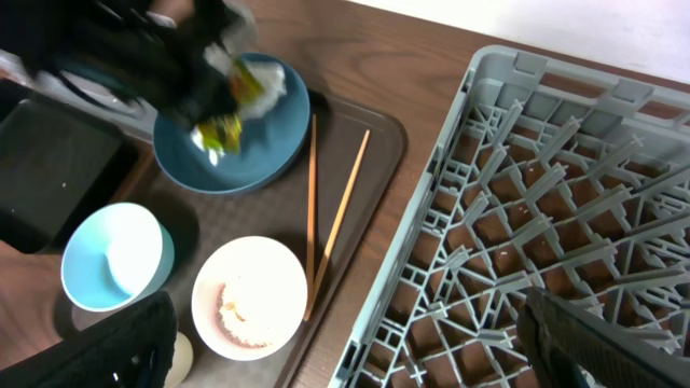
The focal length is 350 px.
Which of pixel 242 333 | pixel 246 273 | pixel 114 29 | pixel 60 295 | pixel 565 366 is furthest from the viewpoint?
pixel 60 295

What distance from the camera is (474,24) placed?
483mm

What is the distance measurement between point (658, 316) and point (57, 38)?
540mm

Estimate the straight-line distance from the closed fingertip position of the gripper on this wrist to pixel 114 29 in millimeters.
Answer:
279

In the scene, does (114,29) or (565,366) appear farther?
(114,29)

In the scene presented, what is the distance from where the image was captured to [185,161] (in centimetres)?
45.3

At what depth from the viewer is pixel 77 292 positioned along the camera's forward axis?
37.9cm

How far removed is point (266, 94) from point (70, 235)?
11.80 inches

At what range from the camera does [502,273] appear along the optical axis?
1.211 ft

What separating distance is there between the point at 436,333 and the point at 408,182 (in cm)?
17.1

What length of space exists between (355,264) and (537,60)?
0.938 ft

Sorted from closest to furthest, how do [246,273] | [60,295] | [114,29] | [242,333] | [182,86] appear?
[114,29]
[182,86]
[242,333]
[246,273]
[60,295]

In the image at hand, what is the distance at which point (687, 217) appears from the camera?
0.967ft

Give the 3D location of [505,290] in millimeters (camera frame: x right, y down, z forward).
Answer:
(165, 99, 352)

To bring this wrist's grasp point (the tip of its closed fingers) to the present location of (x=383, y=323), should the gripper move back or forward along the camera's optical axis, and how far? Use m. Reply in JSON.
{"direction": "forward", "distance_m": 0.261}

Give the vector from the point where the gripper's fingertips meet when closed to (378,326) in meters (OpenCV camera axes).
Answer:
(0.038, 0.101, 0.260)

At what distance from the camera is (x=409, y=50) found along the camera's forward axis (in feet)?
1.631

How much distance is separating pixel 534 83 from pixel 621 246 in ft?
0.628

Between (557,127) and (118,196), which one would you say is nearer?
(557,127)

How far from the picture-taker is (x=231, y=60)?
1.125ft

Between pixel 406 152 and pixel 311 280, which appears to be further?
pixel 406 152

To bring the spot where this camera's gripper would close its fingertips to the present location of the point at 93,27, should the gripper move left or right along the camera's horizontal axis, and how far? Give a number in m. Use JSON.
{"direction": "left", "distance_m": 0.172}

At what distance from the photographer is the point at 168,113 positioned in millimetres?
334

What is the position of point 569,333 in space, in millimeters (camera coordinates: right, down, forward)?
(50, 31, 77)

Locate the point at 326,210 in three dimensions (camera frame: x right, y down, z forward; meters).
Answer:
(-0.019, 0.022, 0.422)

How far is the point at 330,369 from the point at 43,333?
34.6 cm

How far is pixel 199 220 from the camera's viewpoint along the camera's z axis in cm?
43.8
